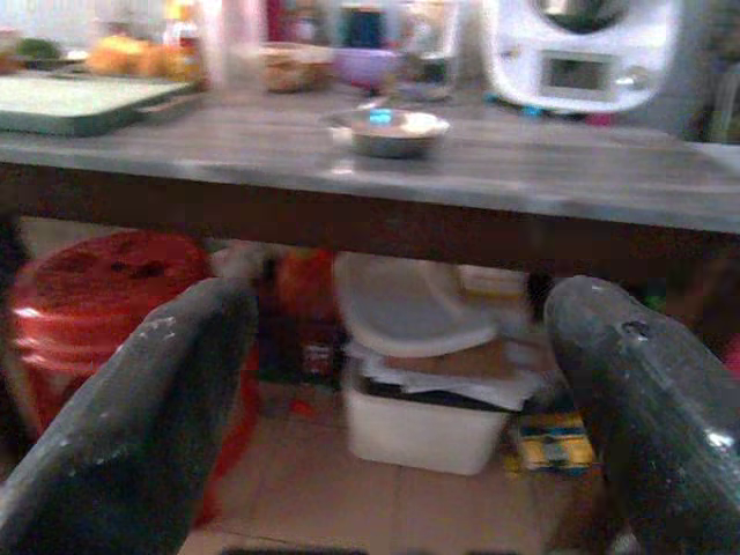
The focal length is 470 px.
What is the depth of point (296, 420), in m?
1.092
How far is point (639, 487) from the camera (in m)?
0.067
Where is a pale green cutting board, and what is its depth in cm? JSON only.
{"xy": [88, 110], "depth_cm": 49.2}
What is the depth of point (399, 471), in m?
1.003
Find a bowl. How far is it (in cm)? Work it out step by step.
Pixel: (363, 68)
Opposite edges: (335, 69), (397, 69)
Size in the image = 397 − 335 = 62 px
Real size ≈ 11.1 cm
Distance from the camera = focal length × real size ÷ size in the image = 470 × 11.1 ÷ 62 = 84.1 cm
